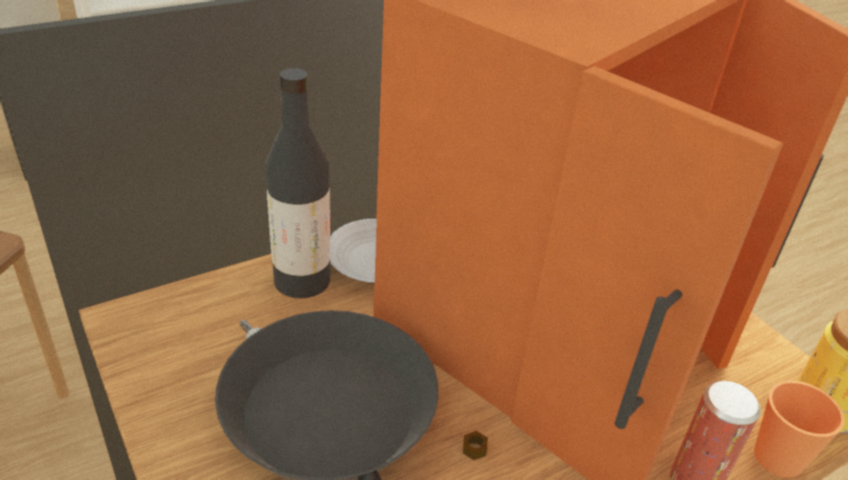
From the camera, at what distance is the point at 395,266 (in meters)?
0.89

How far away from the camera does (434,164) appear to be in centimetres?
77.1

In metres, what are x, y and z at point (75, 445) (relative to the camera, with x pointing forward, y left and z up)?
(1.711, 0.784, -0.462)

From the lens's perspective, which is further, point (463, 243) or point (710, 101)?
point (710, 101)

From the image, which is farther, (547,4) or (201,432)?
(201,432)

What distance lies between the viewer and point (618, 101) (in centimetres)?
58.7

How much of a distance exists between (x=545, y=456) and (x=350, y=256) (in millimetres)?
400

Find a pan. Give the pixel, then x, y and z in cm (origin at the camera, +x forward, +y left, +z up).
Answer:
(327,396), at (86.6, 11.0, -17.8)

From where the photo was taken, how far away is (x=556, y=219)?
26.86 inches

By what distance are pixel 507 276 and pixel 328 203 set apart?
28.2cm

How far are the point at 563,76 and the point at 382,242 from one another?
1.120 feet

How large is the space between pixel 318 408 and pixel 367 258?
27.4 centimetres

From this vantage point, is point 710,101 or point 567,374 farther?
point 710,101

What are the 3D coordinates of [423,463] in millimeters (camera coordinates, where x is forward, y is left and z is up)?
(807, 1, -237)

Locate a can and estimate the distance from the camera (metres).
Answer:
(716,433), 0.726 metres

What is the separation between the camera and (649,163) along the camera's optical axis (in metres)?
0.59

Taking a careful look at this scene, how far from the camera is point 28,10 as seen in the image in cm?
281.5

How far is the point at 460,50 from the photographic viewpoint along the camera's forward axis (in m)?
0.68

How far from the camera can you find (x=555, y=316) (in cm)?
73.4
